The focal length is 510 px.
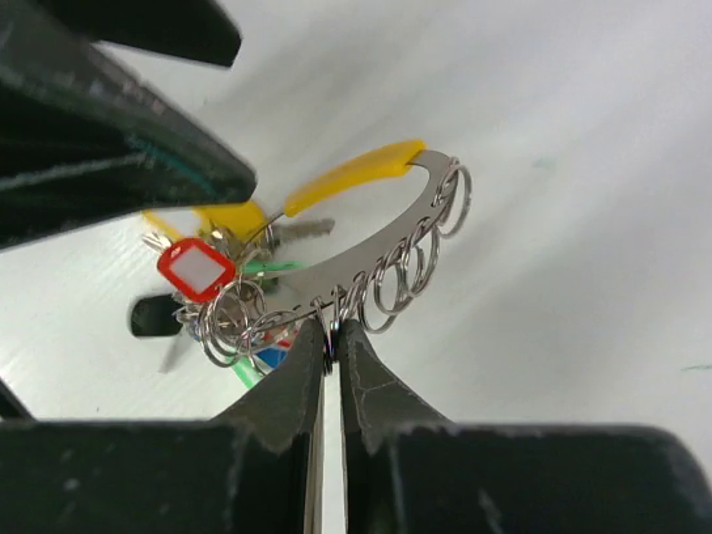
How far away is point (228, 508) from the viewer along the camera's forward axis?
3.2 centimetres

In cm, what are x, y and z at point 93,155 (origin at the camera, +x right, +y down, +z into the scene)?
(-5.6, -2.4, 10.7)

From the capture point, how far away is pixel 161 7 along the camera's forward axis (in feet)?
0.457

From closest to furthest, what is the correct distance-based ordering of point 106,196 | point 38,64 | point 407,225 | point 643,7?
point 38,64, point 106,196, point 407,225, point 643,7

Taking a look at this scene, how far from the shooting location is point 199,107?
26.5 cm

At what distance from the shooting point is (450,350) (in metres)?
0.274

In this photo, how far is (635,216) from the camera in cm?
26.5

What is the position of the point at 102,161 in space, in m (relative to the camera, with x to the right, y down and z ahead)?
(-0.056, -0.023, 0.110)

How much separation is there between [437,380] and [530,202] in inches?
4.15

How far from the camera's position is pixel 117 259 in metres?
0.273

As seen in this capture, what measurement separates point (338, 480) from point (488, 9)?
0.774ft

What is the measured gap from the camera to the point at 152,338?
276 mm

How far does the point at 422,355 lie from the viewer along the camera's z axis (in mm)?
274

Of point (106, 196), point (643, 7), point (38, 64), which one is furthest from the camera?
point (643, 7)

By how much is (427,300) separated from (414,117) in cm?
9.5

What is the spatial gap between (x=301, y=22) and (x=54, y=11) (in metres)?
0.148

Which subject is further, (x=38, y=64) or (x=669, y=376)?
(x=669, y=376)

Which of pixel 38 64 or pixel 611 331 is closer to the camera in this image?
pixel 38 64

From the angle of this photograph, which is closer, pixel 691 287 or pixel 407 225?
pixel 407 225

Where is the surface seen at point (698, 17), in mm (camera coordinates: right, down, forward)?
(169, -123, 256)

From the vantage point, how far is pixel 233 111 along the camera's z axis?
265mm

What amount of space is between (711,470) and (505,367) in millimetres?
124

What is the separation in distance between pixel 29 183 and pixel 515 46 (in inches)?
9.18
